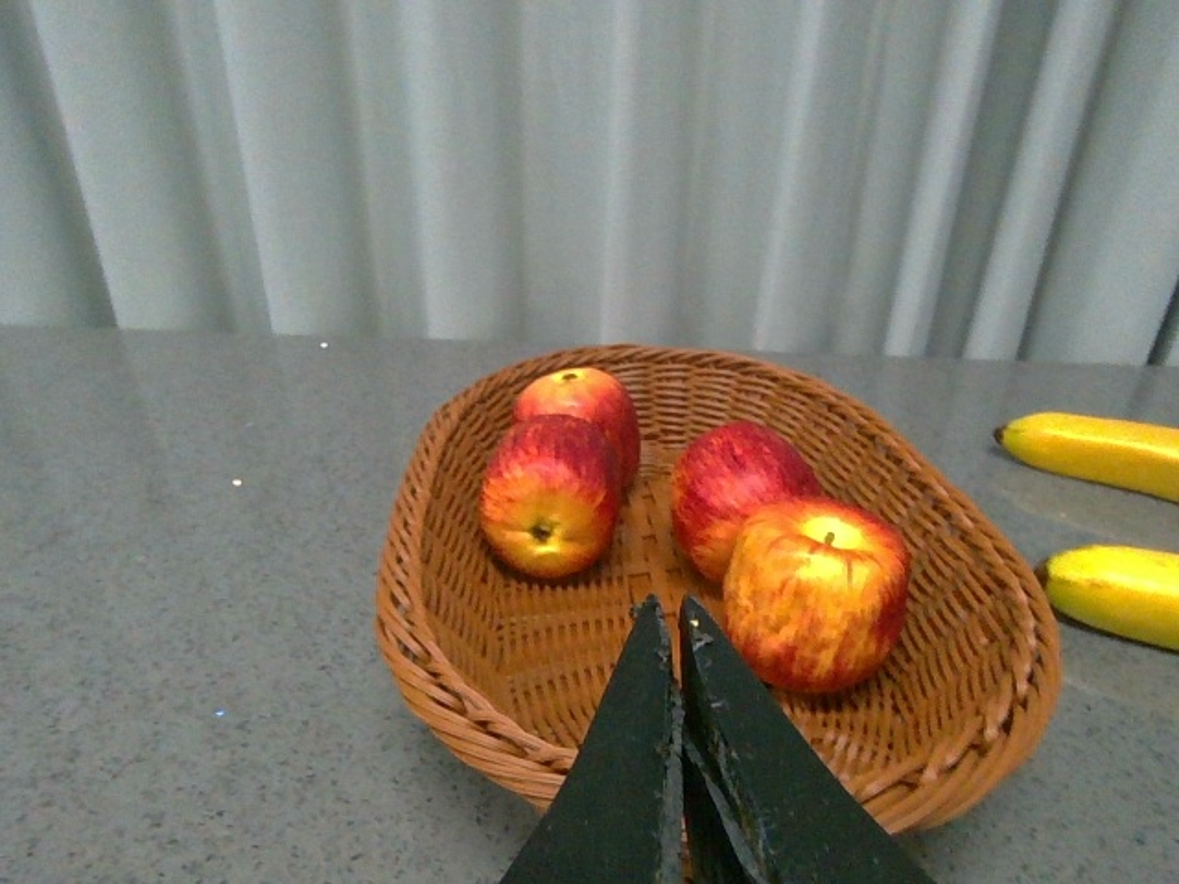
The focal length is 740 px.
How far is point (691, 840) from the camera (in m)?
0.081
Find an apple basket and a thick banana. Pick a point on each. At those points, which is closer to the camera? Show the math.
Apple basket: at (501, 658), depth ≈ 30.0 cm
Thick banana: at (1132, 455), depth ≈ 44.5 cm
Depths: 30.0 < 44.5
Closer to the camera: apple basket
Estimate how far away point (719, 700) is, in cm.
7.6
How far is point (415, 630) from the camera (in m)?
0.240
